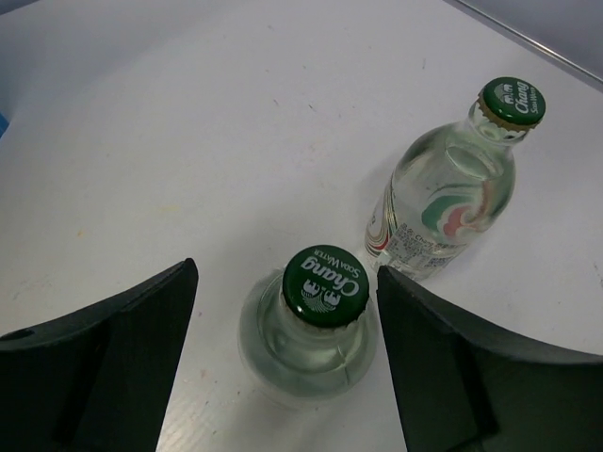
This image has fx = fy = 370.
The green cap at (x=325, y=280) and the green bottle at (x=450, y=184): which is further from the camera?
the green bottle
i wonder if the green cap at (x=325, y=280) is wider than 2.3 in
Write 1 for yes and 0 for no.
0
Between the green cap at (x=325, y=280) and the green bottle at (x=450, y=184), how far is it?
4.2 in
